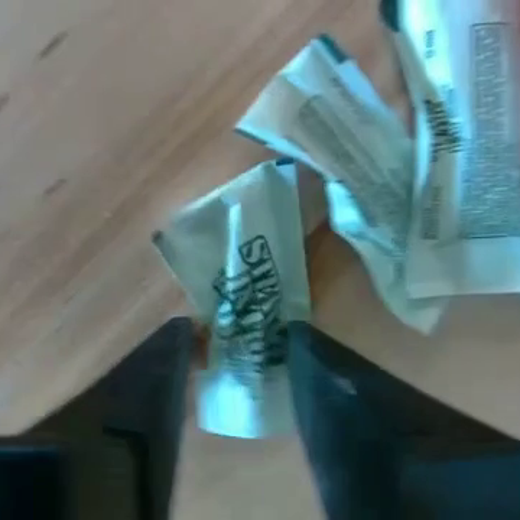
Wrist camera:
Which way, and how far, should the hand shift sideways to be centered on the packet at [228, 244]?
About 0.4 cm to the left, I think.

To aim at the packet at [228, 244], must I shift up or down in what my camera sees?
Up, in the image.

